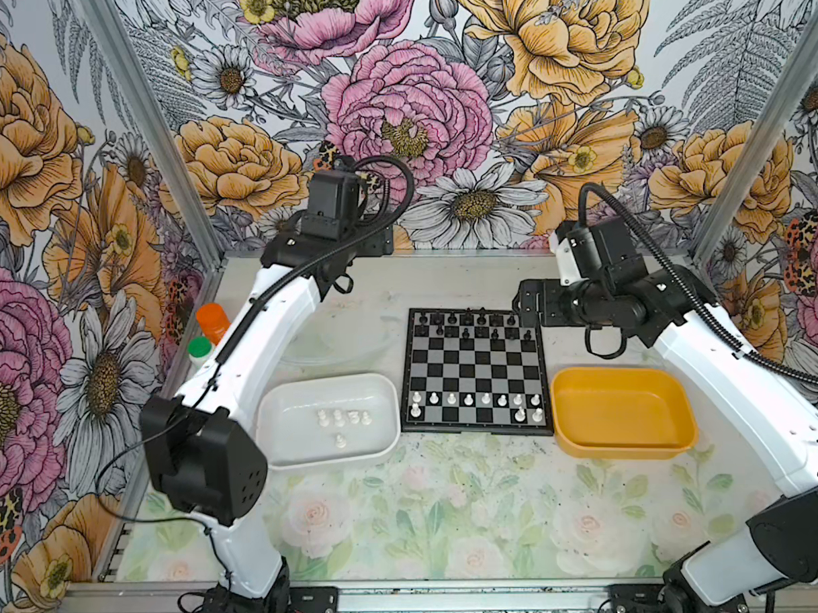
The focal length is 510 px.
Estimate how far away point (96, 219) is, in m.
0.857
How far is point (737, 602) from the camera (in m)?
0.755
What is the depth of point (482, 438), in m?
0.939
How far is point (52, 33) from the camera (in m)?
0.764
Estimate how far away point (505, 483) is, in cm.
88.2
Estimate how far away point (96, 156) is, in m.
0.858
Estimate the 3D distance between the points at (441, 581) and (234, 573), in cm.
32.8
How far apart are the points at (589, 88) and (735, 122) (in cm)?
32.1
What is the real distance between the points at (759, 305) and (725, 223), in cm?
22.6
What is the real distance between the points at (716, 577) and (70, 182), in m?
1.053
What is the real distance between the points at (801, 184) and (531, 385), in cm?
62.8
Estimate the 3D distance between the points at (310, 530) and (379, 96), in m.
0.790
